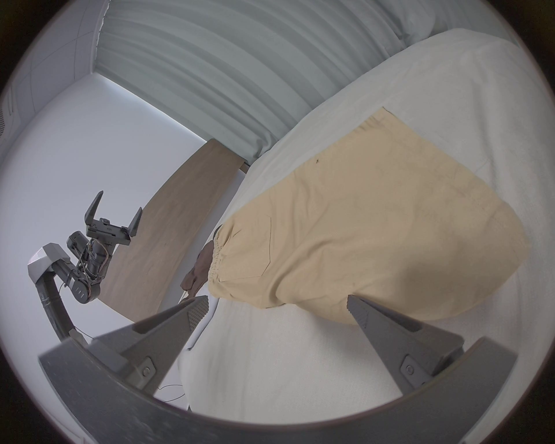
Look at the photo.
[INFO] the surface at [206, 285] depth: 397mm
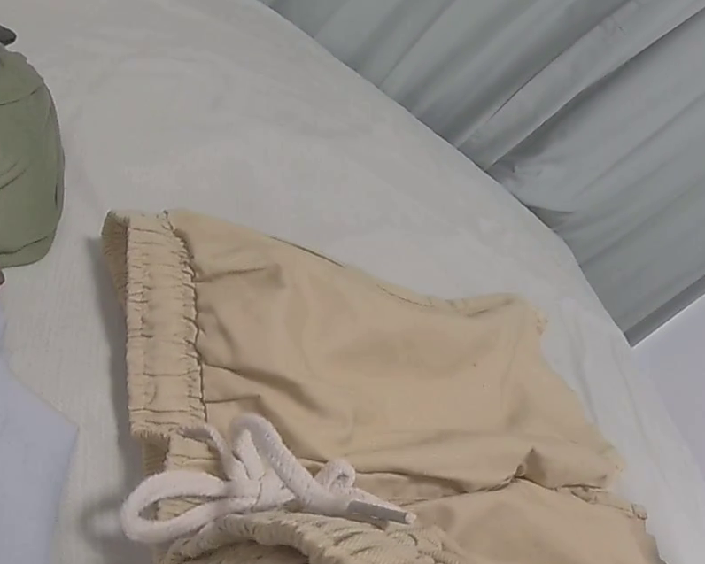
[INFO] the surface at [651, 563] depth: 301mm
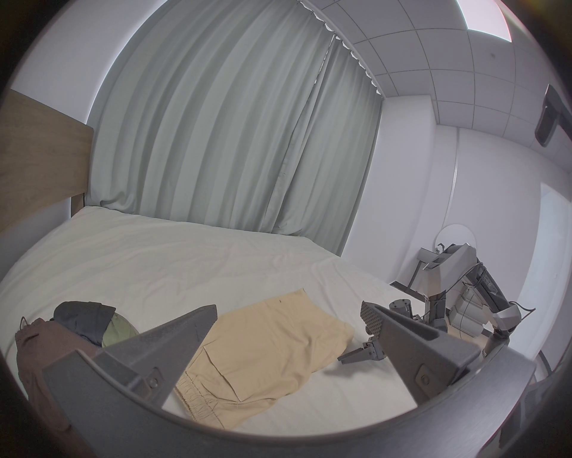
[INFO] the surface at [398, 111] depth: 1674mm
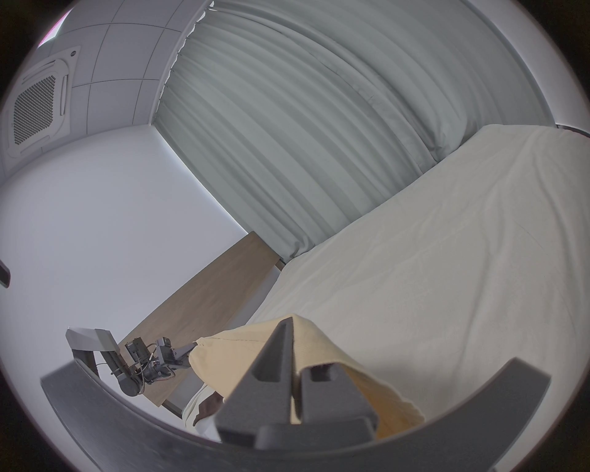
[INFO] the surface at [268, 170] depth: 1226mm
